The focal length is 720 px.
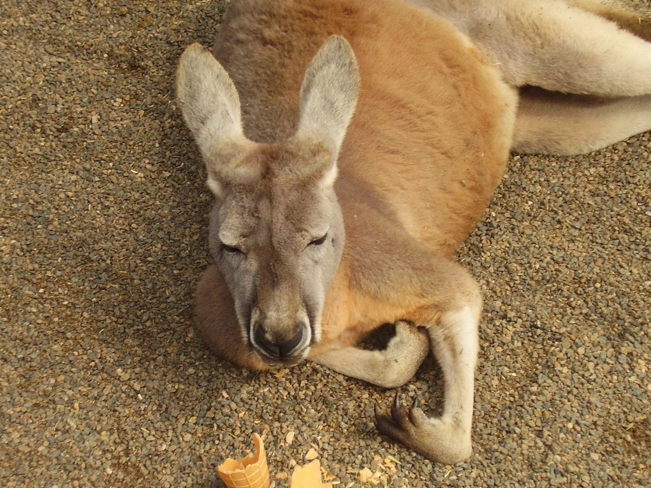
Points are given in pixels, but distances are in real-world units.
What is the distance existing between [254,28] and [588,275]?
229 centimetres

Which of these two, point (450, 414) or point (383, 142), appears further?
point (383, 142)

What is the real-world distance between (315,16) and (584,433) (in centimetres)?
257

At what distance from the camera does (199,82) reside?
329 cm

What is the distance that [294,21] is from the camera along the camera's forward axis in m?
4.01

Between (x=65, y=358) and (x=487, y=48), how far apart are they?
298 centimetres

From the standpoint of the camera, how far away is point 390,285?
334 centimetres

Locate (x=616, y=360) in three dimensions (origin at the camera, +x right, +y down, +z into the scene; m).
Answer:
(1.41, 0.57, 3.50)

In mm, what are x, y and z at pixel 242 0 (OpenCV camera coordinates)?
(-485, -1435, 4243)

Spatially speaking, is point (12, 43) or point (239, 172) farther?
point (12, 43)

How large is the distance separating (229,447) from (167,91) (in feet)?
7.63

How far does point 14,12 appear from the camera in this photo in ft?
15.6

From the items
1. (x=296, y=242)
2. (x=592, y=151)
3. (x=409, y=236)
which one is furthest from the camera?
(x=592, y=151)

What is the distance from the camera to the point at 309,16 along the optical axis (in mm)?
4028

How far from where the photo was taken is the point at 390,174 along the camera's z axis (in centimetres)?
383

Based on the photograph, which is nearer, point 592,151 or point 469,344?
point 469,344

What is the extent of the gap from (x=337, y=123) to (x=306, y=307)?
33.8 inches

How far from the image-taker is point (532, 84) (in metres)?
4.43

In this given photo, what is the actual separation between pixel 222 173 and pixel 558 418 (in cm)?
189

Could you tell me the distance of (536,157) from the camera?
4477mm

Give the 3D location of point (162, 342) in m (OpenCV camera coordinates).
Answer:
(-0.82, 0.50, 3.63)

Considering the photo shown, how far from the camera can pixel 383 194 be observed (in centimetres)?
376

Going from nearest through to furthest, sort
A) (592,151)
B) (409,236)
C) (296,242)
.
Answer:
(296,242), (409,236), (592,151)
